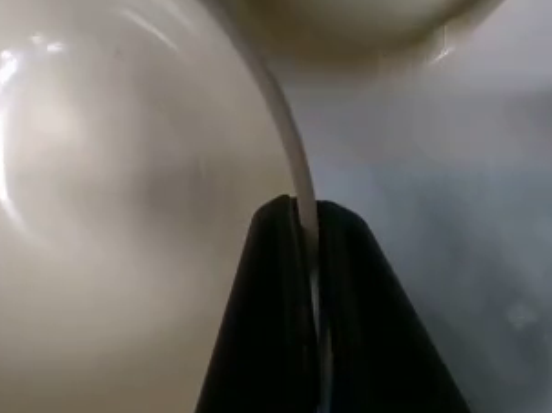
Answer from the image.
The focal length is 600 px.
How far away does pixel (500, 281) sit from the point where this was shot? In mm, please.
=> 606 millimeters
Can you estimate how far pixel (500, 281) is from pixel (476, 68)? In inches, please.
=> 16.9 inches
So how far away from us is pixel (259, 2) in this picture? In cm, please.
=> 26.3 centimeters
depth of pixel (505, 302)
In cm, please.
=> 60.4 centimeters
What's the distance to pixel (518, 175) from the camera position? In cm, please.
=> 60.2 centimeters
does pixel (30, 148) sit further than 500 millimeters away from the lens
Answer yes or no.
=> no
